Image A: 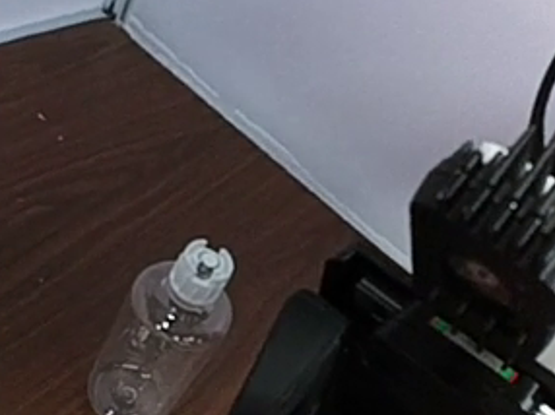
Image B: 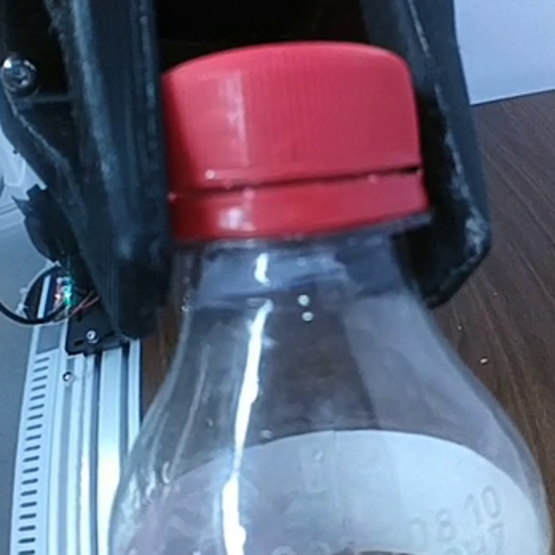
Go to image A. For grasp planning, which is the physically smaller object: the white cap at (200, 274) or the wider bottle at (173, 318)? white cap
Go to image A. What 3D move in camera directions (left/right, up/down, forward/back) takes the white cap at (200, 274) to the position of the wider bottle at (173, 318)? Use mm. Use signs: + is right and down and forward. (-19, +31, +12)
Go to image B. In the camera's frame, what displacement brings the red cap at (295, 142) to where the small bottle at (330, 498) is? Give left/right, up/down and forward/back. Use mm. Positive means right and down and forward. (+3, +36, +4)
